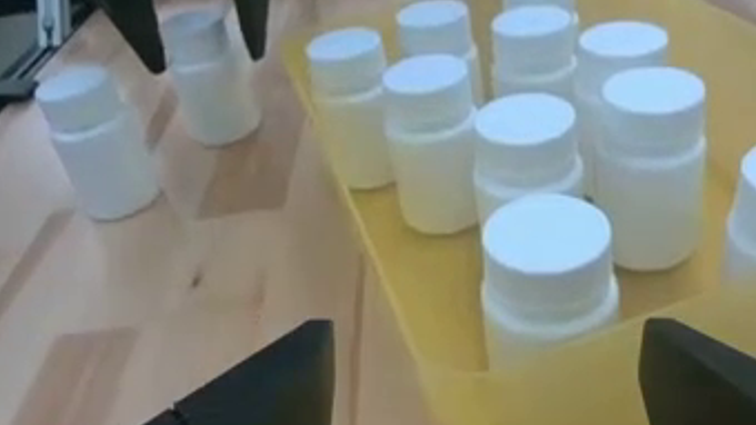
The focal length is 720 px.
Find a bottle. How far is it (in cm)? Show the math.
Position in the image: (652, 96)
Edges: (651, 67), (651, 270)
Span in the image = 270 - 67 = 203 px
Physical span: about 7.7 cm
Distance from the camera = focal length * physical span / span in the image = 720 * 7.7 / 203 = 27.3 cm
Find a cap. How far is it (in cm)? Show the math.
Position in the image: (78, 96)
Edges: (45, 116), (113, 82)
Span in the image = sqrt((113 - 45)^2 + (116 - 82)^2) = 76 px
Physical span: about 3.5 cm
Distance from the camera = focal length * physical span / span in the image = 720 * 3.5 / 76 = 33.2 cm
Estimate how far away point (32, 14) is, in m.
0.713
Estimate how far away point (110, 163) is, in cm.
35.8
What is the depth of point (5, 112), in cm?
51.8
